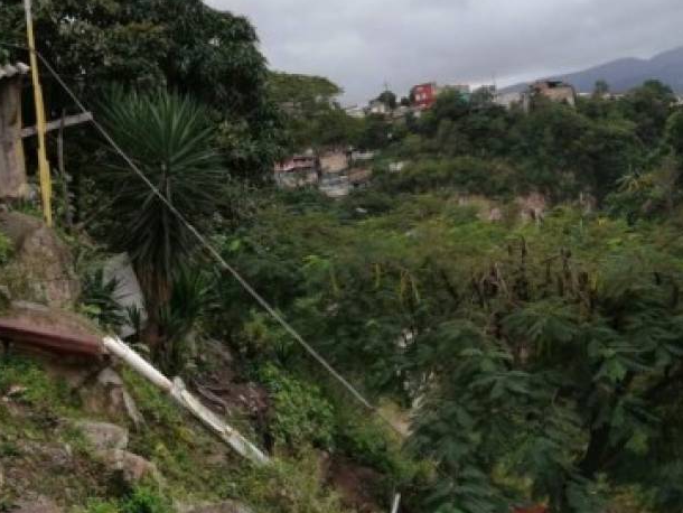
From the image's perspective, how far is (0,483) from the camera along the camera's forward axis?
211 inches

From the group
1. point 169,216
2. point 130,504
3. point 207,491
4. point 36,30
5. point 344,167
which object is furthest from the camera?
point 344,167

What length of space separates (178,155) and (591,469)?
6.05m

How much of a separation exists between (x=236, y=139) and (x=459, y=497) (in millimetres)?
7437

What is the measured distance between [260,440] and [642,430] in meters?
4.14

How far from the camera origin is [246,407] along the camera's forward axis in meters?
10.5

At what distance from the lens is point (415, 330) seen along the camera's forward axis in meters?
10.3

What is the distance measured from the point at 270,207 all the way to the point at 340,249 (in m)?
2.80

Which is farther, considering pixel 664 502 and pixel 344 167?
pixel 344 167

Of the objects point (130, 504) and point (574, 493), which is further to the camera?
point (574, 493)

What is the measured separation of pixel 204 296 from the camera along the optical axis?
1073 cm

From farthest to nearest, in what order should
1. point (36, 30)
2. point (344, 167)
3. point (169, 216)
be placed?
point (344, 167)
point (36, 30)
point (169, 216)

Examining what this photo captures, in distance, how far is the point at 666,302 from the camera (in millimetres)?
9299

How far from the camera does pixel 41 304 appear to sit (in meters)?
8.32

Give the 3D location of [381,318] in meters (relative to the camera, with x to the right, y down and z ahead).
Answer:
(0.47, 0.74, 10.31)

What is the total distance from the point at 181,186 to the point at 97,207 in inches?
53.2

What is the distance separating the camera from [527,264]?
391 inches

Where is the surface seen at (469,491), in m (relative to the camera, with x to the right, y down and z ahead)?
(1.23, 2.25, 8.27)

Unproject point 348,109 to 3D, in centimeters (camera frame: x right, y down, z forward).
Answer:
(47, -1051, 6240)

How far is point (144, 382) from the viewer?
8.14 metres

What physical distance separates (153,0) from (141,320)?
546 cm

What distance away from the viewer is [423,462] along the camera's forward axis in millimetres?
10521

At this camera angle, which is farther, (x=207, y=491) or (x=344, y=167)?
(x=344, y=167)
